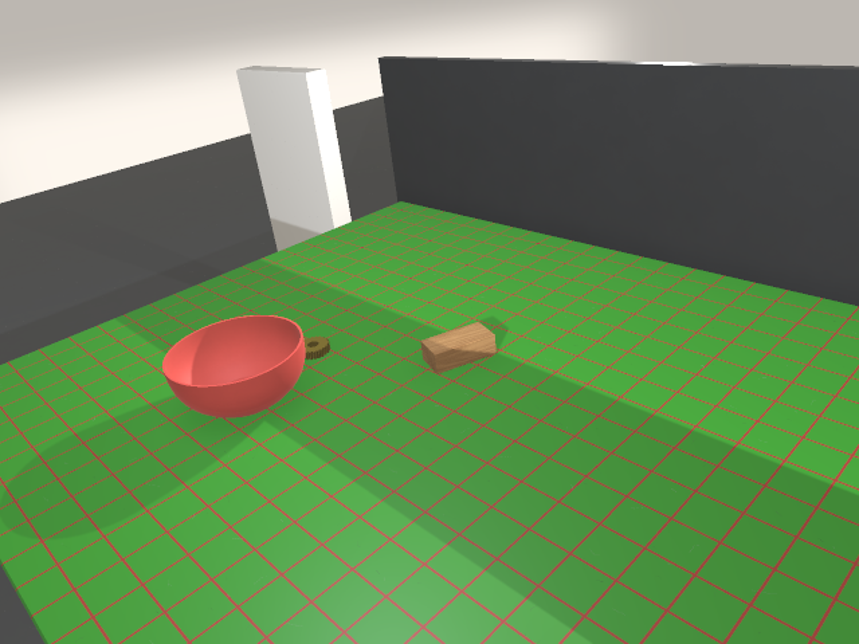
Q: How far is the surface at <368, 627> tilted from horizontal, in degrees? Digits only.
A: 0
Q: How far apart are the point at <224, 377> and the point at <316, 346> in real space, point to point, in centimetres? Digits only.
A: 13.2
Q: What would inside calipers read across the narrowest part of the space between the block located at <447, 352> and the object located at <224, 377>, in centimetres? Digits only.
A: 15.4
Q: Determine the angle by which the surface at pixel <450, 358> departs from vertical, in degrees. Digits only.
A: 0
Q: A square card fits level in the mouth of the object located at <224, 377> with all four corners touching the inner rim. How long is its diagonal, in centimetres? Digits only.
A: 17.0
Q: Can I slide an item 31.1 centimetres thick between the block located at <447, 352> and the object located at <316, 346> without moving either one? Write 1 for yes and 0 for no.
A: 0
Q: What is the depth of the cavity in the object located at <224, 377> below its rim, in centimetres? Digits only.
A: 7.2
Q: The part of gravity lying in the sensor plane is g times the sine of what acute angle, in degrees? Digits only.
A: 62
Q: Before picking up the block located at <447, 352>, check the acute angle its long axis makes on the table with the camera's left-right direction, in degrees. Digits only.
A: 25
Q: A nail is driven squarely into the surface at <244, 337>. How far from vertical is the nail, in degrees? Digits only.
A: 75
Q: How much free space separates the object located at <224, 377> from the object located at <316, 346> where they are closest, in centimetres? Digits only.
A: 3.2
